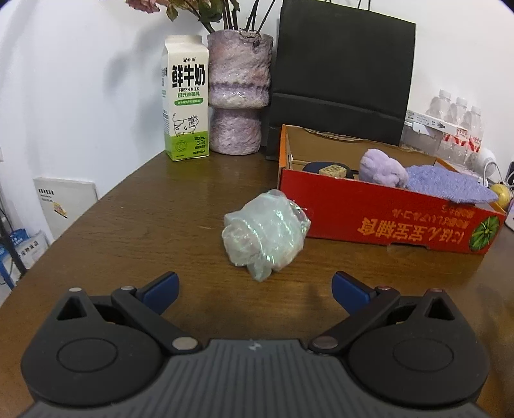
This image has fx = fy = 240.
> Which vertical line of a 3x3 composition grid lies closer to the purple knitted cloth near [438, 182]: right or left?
right
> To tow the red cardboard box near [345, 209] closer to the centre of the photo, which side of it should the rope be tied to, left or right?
left
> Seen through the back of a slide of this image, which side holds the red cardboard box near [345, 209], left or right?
left
